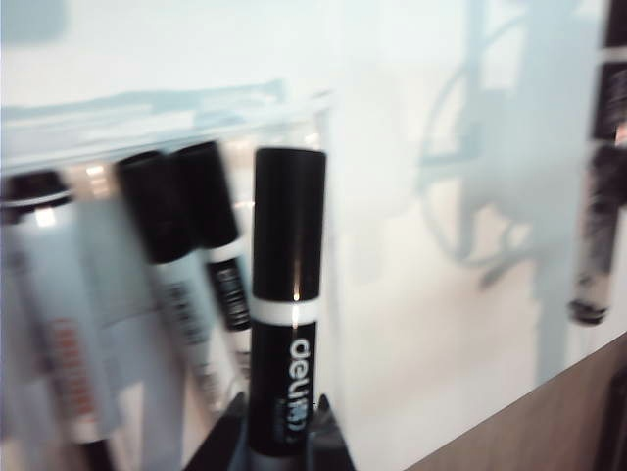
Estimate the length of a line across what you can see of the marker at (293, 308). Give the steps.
Real size ≈ 1.3 cm
Edge pixels: (251, 307), (318, 309)
Size in the image = sqrt((318 - 251)^2 + (309 - 307)^2) = 67 px
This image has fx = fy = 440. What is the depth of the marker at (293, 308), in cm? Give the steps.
Distance from the camera = focal length * real size / size in the image = 440 * 1.3 / 67 = 8.5 cm
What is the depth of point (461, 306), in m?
0.266
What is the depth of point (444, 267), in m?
0.246
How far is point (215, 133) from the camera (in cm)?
15.0
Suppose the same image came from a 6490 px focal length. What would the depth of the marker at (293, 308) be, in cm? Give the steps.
Distance from the camera = focal length * real size / size in the image = 6490 * 1.3 / 67 = 125.9 cm
